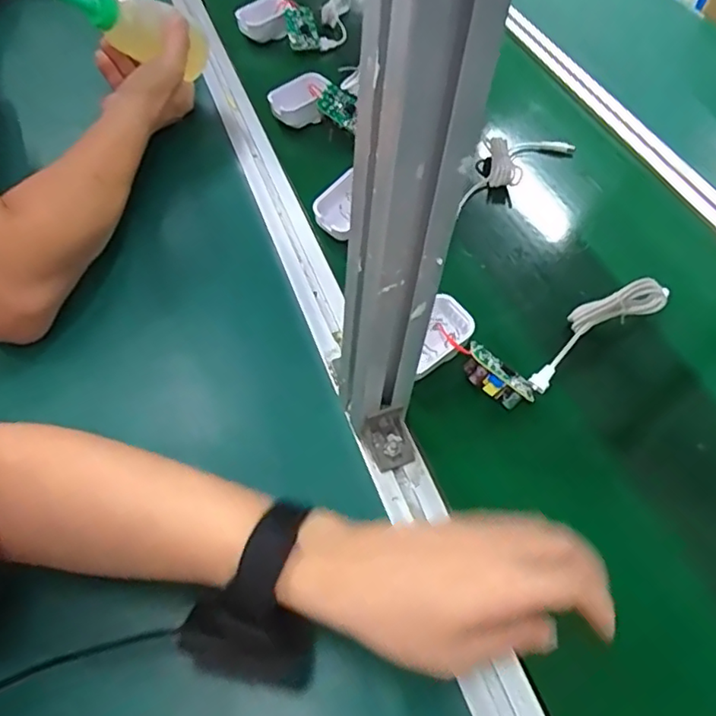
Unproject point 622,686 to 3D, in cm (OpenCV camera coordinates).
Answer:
(19.7, 24.5, 43.3)

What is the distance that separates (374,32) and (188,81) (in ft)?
1.530

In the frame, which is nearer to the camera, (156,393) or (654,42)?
(156,393)

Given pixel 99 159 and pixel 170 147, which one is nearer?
pixel 99 159

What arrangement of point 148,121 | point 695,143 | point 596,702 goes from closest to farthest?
point 596,702
point 148,121
point 695,143

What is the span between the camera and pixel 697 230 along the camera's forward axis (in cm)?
83.0

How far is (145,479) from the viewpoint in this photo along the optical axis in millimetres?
327

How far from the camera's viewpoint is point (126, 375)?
1.672 ft

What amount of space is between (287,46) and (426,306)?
619 millimetres

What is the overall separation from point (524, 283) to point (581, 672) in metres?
0.332

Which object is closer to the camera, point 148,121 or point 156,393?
point 156,393

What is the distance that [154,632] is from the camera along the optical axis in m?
0.339

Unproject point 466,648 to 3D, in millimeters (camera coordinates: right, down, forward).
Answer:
(56, 150, 299)

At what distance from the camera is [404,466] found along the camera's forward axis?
425mm

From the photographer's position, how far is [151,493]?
322mm

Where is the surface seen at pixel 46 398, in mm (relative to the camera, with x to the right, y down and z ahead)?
(-253, 33, 472)

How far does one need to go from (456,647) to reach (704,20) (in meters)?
1.052

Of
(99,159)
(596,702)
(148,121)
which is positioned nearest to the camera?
(596,702)

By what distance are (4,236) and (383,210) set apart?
1.013ft

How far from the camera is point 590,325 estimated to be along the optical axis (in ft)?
1.647

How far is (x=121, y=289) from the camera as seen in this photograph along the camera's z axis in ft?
1.690

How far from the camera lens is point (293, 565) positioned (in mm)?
299

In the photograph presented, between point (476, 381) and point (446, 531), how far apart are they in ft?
0.530
